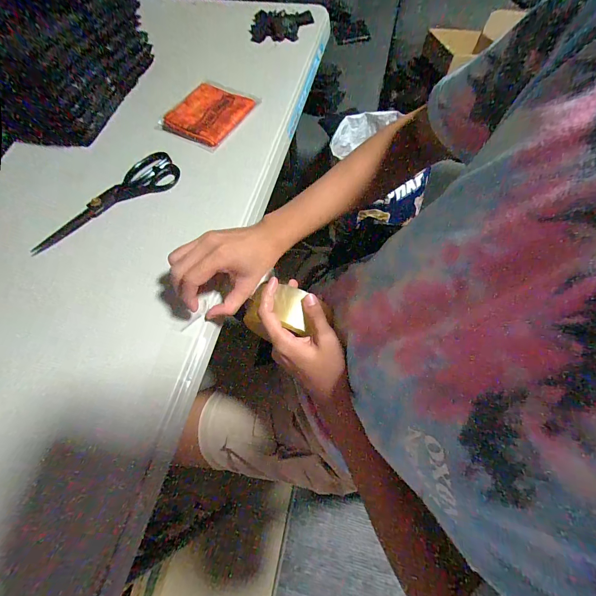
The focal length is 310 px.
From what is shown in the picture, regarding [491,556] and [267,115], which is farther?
[267,115]

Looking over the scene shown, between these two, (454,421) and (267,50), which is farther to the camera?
(267,50)

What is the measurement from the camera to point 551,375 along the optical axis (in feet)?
0.522

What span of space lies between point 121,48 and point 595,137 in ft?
2.421

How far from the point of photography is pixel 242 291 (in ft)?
1.203

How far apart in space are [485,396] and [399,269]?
126 millimetres

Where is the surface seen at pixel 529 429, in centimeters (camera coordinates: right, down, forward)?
(12.4, 7.0, 16.3)

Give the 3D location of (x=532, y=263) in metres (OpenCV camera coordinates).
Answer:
(0.131, -0.019, 0.171)

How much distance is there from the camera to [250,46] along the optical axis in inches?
26.03

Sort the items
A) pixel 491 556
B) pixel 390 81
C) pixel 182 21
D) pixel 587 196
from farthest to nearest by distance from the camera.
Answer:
pixel 390 81 > pixel 182 21 > pixel 491 556 > pixel 587 196

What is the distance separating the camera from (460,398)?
0.652ft

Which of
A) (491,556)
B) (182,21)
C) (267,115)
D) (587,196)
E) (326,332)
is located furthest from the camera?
(182,21)

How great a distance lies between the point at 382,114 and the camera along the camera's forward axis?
0.902m

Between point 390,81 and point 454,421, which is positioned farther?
point 390,81

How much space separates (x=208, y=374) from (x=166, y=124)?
0.443m

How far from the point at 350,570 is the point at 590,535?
0.945m

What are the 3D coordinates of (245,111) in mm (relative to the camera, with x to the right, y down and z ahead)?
(-91, -321, 527)

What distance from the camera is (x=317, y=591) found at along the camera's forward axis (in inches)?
32.21

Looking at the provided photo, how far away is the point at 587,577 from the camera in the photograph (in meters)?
0.140

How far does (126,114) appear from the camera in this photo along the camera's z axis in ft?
1.835

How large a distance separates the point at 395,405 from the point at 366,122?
0.919 m

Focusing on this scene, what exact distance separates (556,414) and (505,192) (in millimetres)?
129

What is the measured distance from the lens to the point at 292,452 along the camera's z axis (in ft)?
1.517
